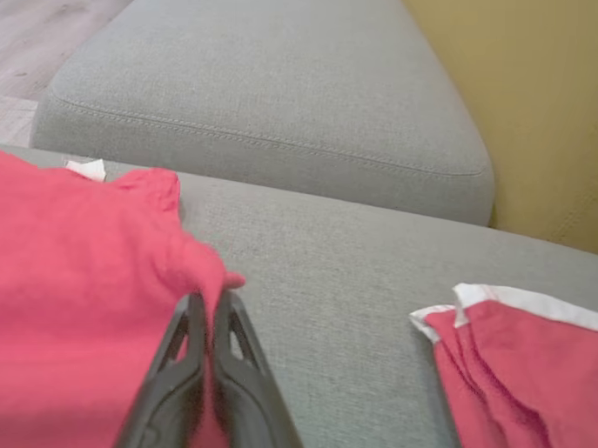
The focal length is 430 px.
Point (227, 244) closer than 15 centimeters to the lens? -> no
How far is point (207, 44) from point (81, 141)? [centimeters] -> Best guess: 21.4 centimeters.
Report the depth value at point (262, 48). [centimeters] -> The camera is 59.1 centimeters from point (262, 48).
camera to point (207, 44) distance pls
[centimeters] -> 57.0 centimeters, roughly.
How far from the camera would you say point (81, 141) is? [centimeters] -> I'd say 46.3 centimeters.
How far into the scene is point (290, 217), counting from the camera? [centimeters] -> About 32.0 centimeters from the camera.
